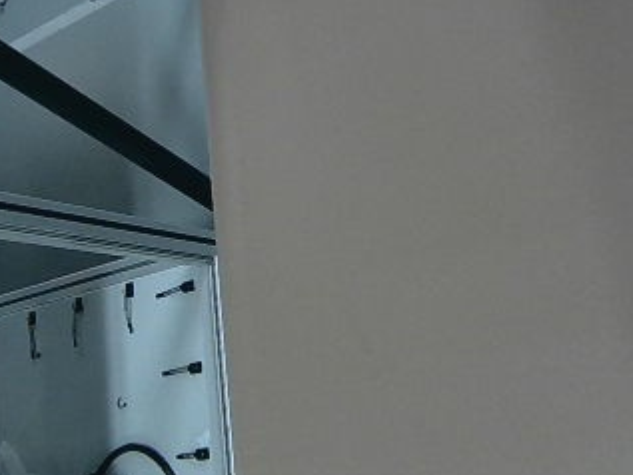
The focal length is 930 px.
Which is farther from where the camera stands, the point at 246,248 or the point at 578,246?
the point at 246,248

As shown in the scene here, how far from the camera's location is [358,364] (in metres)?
0.483

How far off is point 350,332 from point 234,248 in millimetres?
97

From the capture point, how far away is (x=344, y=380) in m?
0.486

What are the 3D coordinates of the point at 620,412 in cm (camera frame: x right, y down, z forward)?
(12.8, 7.4, 40.1)

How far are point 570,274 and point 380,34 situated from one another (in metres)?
0.175

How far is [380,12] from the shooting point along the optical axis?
51.5 cm

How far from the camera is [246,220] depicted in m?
0.546

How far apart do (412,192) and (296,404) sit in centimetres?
12.8

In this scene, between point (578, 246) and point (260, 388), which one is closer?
point (578, 246)

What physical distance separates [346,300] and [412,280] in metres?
0.041

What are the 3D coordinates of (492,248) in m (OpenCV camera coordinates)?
(0.085, 0.005, 0.451)

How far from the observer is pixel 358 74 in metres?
0.517

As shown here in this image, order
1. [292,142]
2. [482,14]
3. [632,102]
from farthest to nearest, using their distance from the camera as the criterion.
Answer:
1. [292,142]
2. [482,14]
3. [632,102]

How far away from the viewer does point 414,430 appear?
45.7cm

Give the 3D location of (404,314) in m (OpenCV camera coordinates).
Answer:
(0.044, 0.039, 0.473)

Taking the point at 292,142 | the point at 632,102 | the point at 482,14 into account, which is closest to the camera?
the point at 632,102

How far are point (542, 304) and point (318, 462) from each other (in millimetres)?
144

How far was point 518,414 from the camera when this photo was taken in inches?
16.86

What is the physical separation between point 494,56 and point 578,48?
4.3 centimetres

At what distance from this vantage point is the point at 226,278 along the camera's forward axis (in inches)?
21.53

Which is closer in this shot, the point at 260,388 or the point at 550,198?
the point at 550,198

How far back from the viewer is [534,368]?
0.428m
